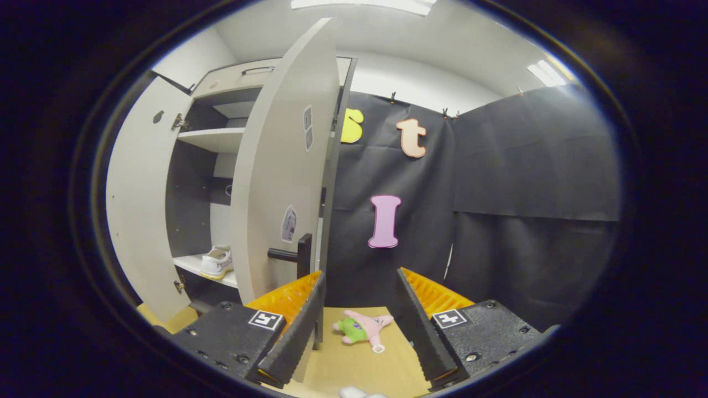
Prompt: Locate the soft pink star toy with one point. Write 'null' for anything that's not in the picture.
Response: (362, 327)

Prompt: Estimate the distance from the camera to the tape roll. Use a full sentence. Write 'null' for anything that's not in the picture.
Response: null

